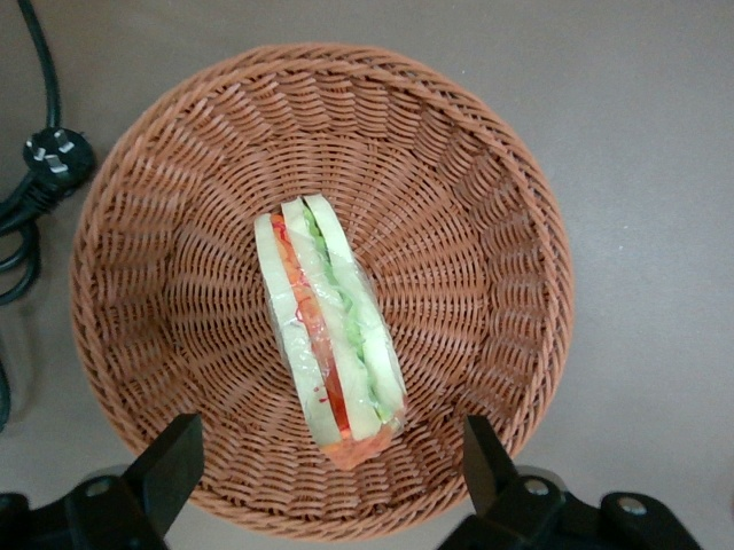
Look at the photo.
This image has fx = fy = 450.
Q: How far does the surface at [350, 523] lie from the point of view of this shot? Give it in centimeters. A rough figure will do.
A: Roughly 27 centimeters from the viewpoint.
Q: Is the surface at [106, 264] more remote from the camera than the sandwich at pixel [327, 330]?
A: yes
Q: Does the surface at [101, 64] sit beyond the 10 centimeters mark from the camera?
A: yes
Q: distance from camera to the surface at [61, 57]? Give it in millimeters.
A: It's roughly 294 millimeters from the lens.
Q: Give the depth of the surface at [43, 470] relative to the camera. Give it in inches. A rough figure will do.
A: I'd estimate 13 inches.
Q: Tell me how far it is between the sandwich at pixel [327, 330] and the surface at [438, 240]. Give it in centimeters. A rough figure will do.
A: Around 11 centimeters, point to point.
